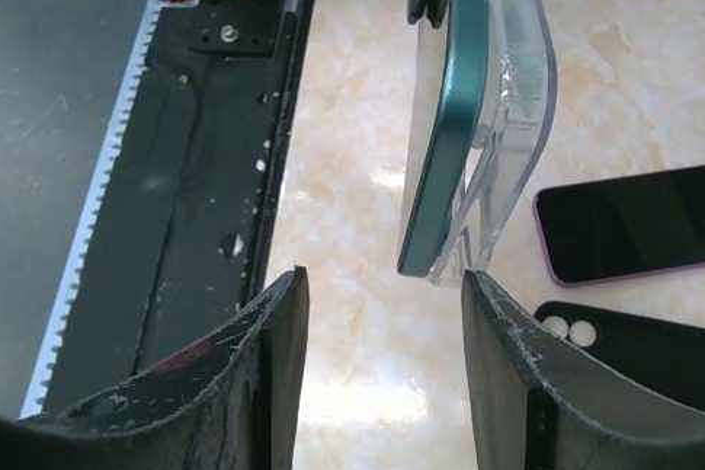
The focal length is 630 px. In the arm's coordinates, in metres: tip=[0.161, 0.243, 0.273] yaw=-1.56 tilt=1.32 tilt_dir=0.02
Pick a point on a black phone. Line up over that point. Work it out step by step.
Black phone: pixel (640, 224)
Spot straight below the gripper: (401, 422)
Offset right in the image: about 0.161 m
Offset up in the image: about 0.125 m
Image right, in the arm's axes = (cos(yaw), sin(yaw)) = (cos(-1.56), sin(-1.56)) = (0.011, -1.000)
Image up, in the arm's axes = (-sin(yaw), cos(yaw)) = (1.000, 0.011)
Move = offset right * image right + offset up * image up = 0.161 * (0.011, -1.000) + 0.125 * (1.000, 0.011) = (0.127, -0.160) m
Goal = tip + move = (0.161, 0.243) + (0.127, -0.160) = (0.288, 0.083) m
Distance to move = sqrt(0.127^2 + (-0.160)^2) = 0.204 m
Lined up before moving (within 0.02 m)? 0.204 >= 0.02, so no
